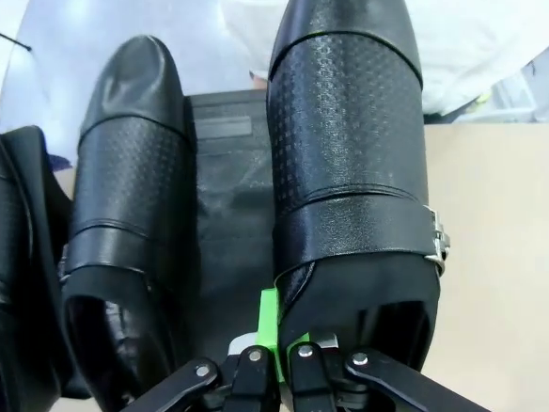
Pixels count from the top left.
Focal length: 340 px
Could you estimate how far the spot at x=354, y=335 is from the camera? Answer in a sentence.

Its depth is about 114 mm.

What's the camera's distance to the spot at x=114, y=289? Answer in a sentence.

The camera is 151 mm from the spot at x=114, y=289.

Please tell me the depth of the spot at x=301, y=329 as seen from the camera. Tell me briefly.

Estimated at 109 mm.

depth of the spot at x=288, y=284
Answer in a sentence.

The spot at x=288, y=284 sits about 116 mm away.

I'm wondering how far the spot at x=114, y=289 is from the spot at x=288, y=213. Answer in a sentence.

My estimate is 95 mm.

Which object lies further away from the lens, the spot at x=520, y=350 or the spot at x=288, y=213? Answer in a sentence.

I think the spot at x=520, y=350.

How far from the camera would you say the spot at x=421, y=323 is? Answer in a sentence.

Its depth is about 112 mm.

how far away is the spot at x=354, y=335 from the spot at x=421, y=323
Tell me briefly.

About 25 mm.

